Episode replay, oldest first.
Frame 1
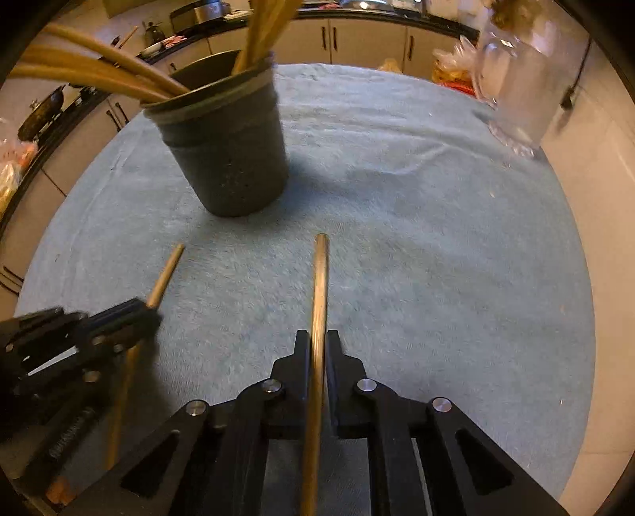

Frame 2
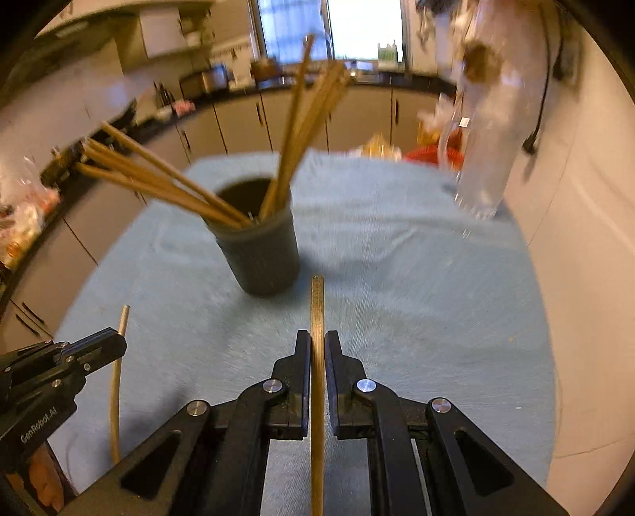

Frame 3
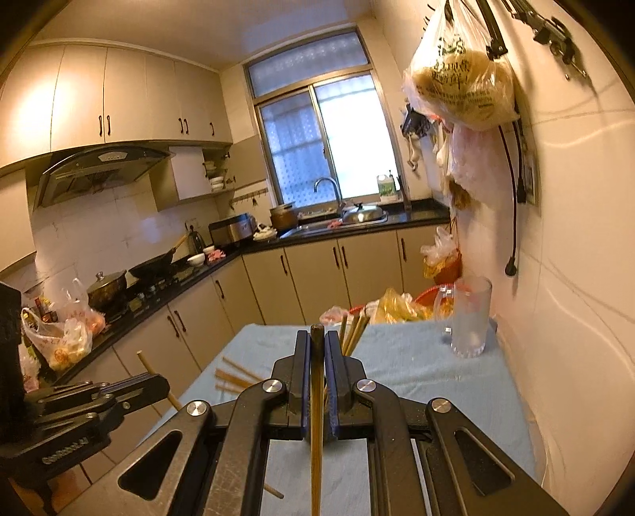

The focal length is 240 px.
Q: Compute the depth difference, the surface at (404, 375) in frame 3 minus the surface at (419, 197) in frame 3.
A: -127.9 centimetres
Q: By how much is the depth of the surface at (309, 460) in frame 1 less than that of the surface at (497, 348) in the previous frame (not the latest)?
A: 9.1 centimetres
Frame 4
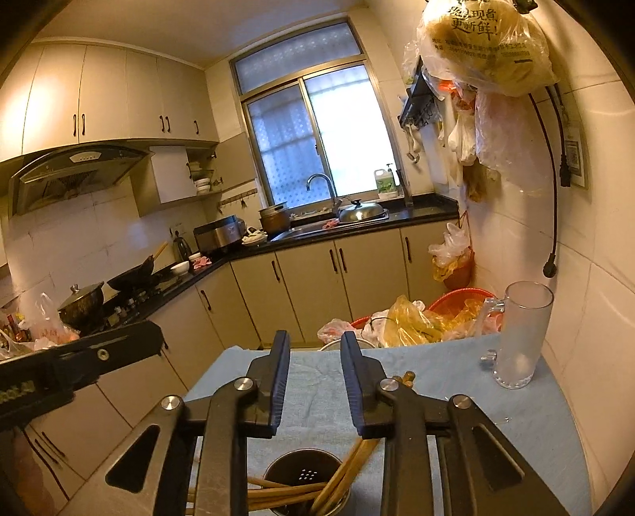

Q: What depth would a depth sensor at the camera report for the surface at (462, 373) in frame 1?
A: 11.0 centimetres
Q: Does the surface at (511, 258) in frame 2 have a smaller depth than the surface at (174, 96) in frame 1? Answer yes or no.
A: no
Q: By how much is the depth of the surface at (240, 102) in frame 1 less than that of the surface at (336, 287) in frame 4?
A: 134.3 centimetres
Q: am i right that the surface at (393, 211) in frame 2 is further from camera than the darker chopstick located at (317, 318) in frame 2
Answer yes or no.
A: yes
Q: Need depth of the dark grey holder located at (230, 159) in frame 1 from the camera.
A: 12.5 centimetres
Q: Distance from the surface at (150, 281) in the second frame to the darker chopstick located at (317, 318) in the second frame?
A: 28.3 centimetres
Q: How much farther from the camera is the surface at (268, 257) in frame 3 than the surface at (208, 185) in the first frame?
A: 154.0 centimetres
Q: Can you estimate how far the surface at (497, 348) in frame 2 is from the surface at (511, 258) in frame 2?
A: 14.6 centimetres
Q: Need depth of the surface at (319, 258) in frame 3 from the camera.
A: 157.4 centimetres
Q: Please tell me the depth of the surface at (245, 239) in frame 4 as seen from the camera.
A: 161.2 centimetres
